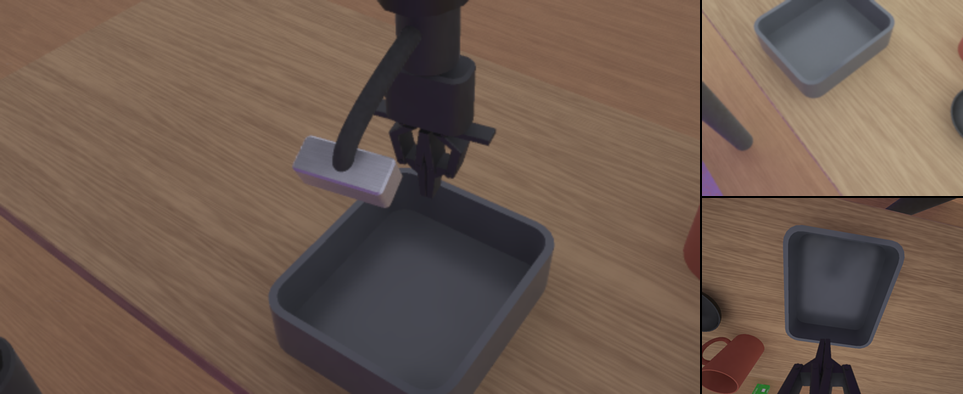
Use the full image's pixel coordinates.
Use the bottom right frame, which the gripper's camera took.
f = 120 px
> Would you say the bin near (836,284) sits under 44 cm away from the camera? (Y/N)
Y
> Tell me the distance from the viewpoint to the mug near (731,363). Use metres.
That's 0.258 m.
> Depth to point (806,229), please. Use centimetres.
It's 16.7 cm away.
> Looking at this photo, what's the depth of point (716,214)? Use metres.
Close to 0.211 m.
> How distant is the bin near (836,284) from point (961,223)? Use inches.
Just about 50.1 in.
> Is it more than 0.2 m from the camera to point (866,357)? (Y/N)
Y
